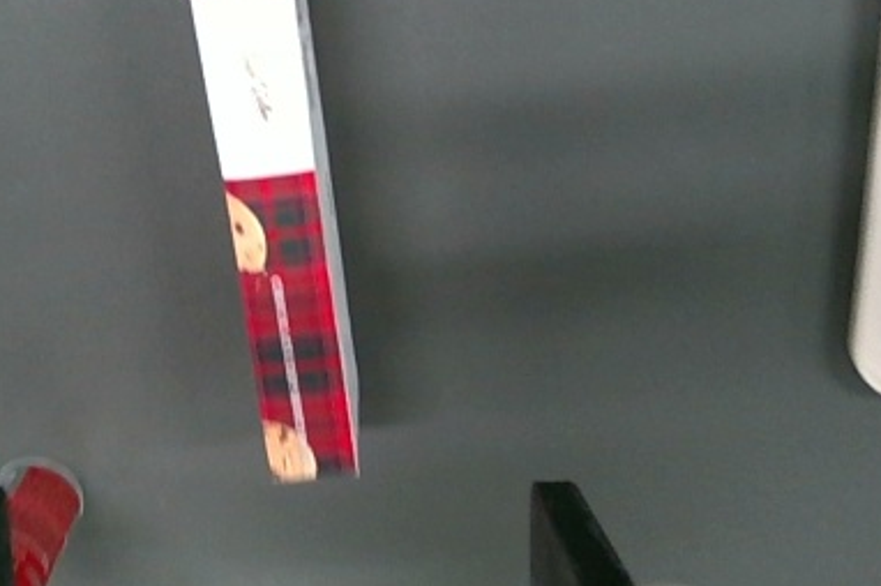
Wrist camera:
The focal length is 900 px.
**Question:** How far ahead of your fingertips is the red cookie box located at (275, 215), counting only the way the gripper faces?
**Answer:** Roughly 20.0 cm.

